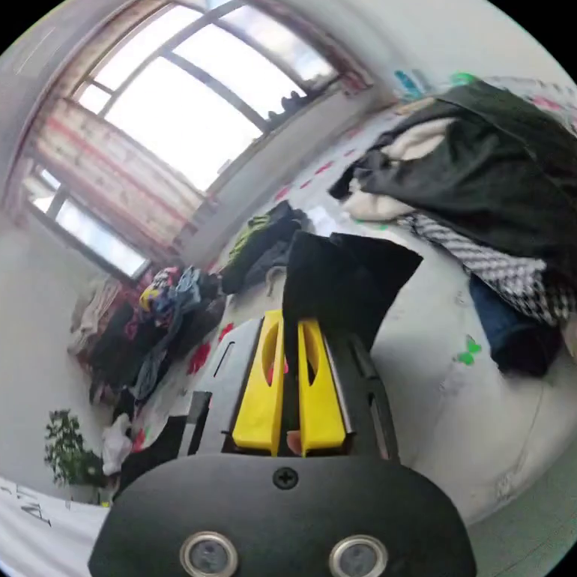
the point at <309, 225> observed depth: 28.3 in
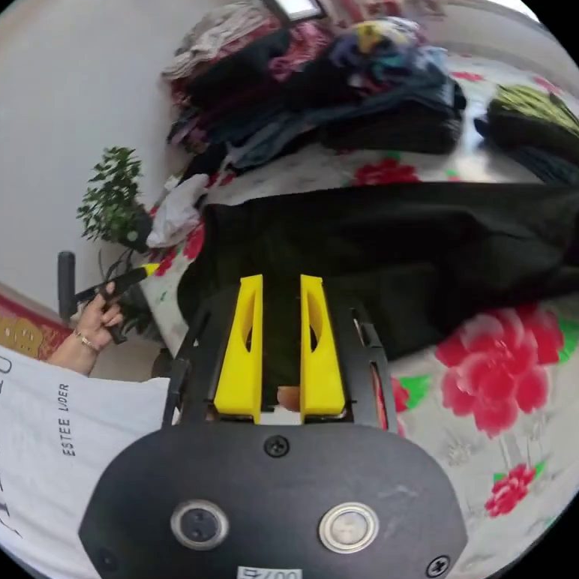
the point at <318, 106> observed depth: 14.3 in
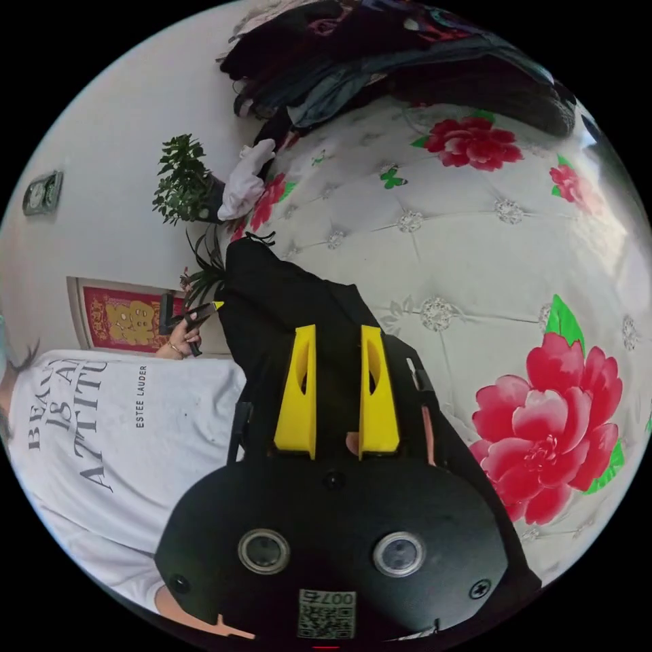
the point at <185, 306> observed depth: 39.9 in
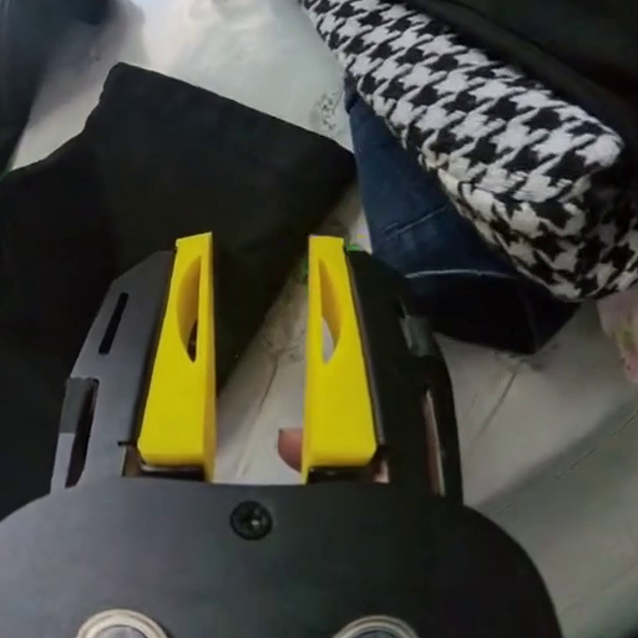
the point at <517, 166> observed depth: 2.9 in
